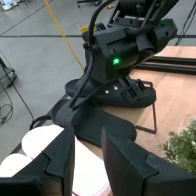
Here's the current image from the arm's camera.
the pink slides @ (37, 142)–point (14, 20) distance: 5.52 m
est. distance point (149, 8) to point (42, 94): 2.27 m
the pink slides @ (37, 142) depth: 0.42 m
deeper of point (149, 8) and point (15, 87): Point (15, 87)
